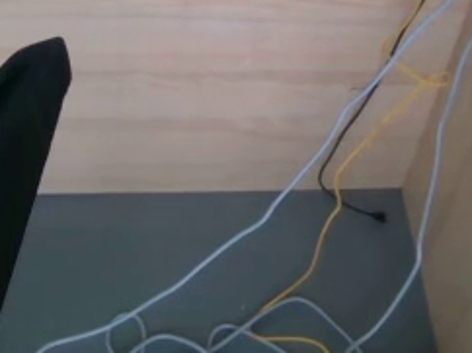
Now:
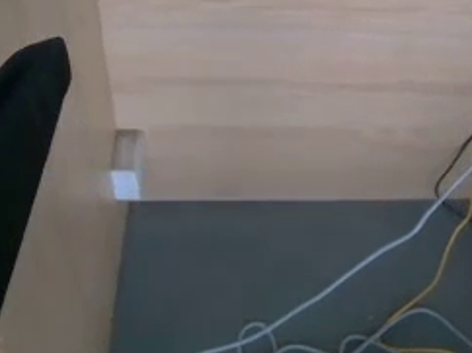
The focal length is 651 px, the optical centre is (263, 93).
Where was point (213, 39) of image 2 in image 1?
[59, 27]
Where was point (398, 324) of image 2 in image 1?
[271, 313]
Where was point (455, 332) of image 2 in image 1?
[327, 320]
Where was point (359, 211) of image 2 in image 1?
[245, 200]
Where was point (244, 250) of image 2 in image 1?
[125, 237]
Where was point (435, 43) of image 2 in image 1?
[284, 31]
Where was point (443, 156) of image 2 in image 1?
[324, 146]
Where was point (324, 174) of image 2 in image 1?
[207, 163]
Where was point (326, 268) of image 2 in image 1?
[204, 255]
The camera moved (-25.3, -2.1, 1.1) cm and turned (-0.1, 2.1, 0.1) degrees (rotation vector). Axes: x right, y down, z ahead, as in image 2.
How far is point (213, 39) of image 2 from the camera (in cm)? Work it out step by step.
In image 1: (59, 27)
Lens distortion: small
Without the rotation = (59, 27) rotated by (0.1, -2.1, -0.1) degrees = (32, 25)
Shift in x = 32 - 213 = -181 px
Pixels from centre = 32 - 263 = -231 px
Depth = (focal length * move right - pixels from centre * move ahead) / shift = (651 * (-25.3) - (-231) * 1.1) / (-181) = (-16470.3 - (-254.1)) / (-181) = -16216.2 / (-181) = 89.6 cm
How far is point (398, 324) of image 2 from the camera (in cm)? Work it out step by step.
In image 1: (271, 313)
Lens distortion: small
Without the rotation = (271, 313) rotated by (0.1, -2.1, -0.1) degrees = (248, 312)
Shift in x = 248 - 398 = -150 px
Pixels from centre = 248 - 263 = -15 px
Depth = (focal length * move right - pixels from centre * move ahead) / shift = (651 * (-25.3) - (-15) * 1.1) / (-150) = (-16470.3 - (-16.5)) / (-150) = -16453.8 / (-150) = 109.7 cm
